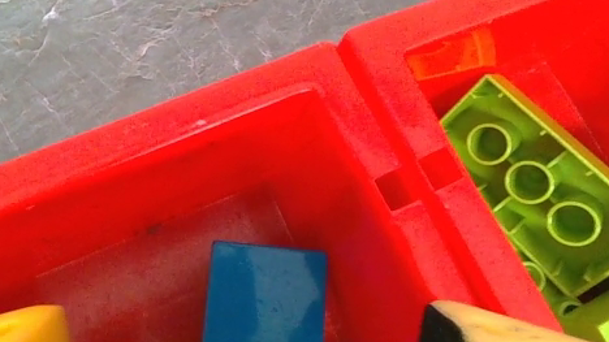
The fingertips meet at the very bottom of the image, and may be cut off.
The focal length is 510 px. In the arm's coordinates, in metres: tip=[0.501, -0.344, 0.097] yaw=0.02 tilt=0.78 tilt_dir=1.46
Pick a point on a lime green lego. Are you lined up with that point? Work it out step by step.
Lime green lego: pixel (570, 215)
Going straight down, the gripper lands at: (222, 326)
Gap right in the picture ~ 0.097 m
Gap up in the picture ~ 0.028 m
Picture right, in the arm's axes = (cos(yaw), sin(yaw)) = (cos(0.02), sin(0.02)) = (1.000, 0.020)
Picture up, in the arm's axes = (-sin(yaw), cos(yaw)) = (-0.020, 1.000)
Move = gap right * picture right + gap up * picture up = 0.097 * (1.000, 0.020) + 0.028 * (-0.020, 1.000) = (0.096, 0.030) m
New position = tip + move = (0.501, -0.344) + (0.096, 0.030) = (0.597, -0.314) m
Length of the move = sqrt(0.096**2 + 0.030**2) = 0.101 m
Lined up (within 0.02 m)? 0.101 >= 0.02, so no
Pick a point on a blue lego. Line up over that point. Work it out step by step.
Blue lego: pixel (267, 290)
Going straight down, the gripper lands at: (222, 326)
Gap right in the picture ~ 0.011 m
Gap up in the picture ~ 0.009 m
Picture right, in the arm's axes = (cos(yaw), sin(yaw)) = (cos(0.02), sin(0.02)) = (1.000, 0.020)
Picture up, in the arm's axes = (-sin(yaw), cos(yaw)) = (-0.020, 1.000)
Move = gap right * picture right + gap up * picture up = 0.011 * (1.000, 0.020) + 0.009 * (-0.020, 1.000) = (0.011, 0.009) m
New position = tip + move = (0.501, -0.344) + (0.011, 0.009) = (0.512, -0.335) m
Length of the move = sqrt(0.011**2 + 0.009**2) = 0.014 m
Lined up before the move (within 0.02 m)? 0.014 < 0.02, so yes
